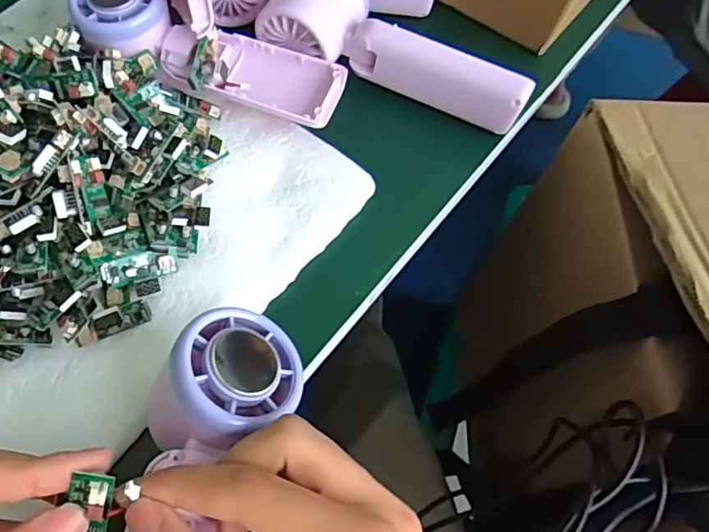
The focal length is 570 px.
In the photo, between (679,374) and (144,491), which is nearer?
(144,491)

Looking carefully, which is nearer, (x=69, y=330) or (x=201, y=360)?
(x=201, y=360)

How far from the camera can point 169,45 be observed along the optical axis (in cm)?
31.9

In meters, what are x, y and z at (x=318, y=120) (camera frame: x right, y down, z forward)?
(-0.022, -0.082, 0.318)

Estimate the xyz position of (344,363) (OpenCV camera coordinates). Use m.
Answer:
(-0.016, 0.121, 0.724)

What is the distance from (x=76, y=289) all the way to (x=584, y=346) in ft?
0.930

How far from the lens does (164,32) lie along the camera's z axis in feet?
1.047

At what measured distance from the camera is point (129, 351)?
0.891 ft

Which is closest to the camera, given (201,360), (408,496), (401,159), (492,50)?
(201,360)

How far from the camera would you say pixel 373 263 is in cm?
32.3

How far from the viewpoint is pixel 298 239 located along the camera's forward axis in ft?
1.025

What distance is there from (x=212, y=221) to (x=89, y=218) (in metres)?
0.067

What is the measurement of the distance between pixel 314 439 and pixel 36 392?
0.150 metres

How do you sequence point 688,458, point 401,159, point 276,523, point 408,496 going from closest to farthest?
1. point 276,523
2. point 688,458
3. point 401,159
4. point 408,496

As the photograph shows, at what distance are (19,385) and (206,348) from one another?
113 mm

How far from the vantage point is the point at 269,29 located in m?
0.339

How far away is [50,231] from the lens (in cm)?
25.2

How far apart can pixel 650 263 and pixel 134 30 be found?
1.015ft

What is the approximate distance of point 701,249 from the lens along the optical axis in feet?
1.043

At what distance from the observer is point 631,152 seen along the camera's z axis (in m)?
0.359

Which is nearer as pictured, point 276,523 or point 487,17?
point 276,523

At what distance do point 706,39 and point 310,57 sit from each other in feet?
2.073

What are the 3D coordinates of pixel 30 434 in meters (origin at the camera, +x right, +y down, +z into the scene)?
(-0.154, 0.081, 0.254)
